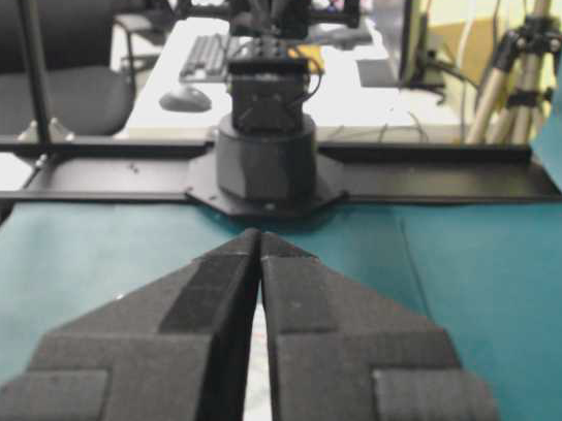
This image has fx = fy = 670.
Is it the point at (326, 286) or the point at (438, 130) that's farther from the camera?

It would be the point at (438, 130).

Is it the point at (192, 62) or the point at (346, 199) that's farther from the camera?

It would be the point at (192, 62).

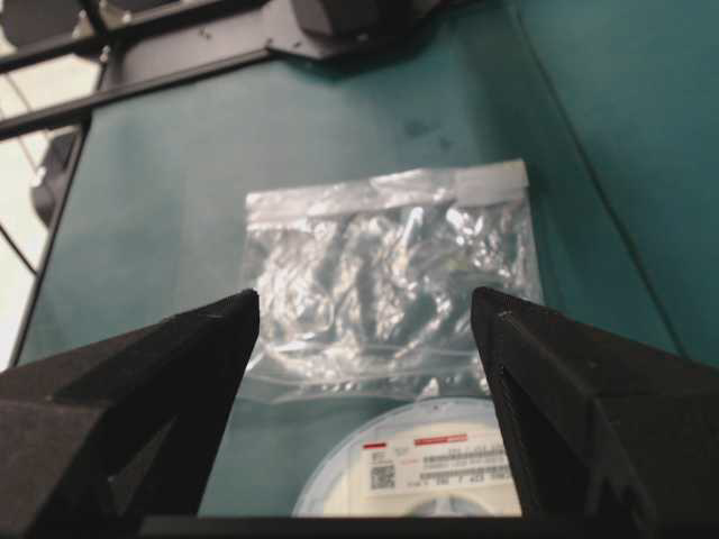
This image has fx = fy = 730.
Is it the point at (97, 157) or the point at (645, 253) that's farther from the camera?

It would be the point at (97, 157).

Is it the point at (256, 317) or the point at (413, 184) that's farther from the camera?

It would be the point at (413, 184).

